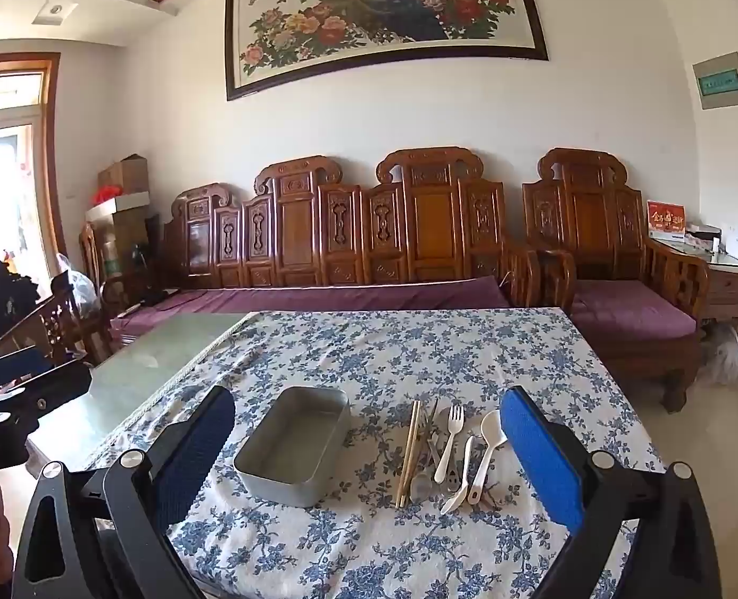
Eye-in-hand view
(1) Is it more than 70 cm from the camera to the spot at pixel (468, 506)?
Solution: No.
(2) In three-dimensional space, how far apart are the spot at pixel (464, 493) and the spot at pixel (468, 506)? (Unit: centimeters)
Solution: 1.9 cm.
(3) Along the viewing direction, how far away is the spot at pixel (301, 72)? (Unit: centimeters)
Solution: 145.8 cm.
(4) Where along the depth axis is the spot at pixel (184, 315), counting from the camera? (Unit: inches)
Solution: 43.9 in.
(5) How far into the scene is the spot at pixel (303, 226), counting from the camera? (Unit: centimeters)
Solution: 168.5 cm.
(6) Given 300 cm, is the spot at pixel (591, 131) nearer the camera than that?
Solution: Yes.
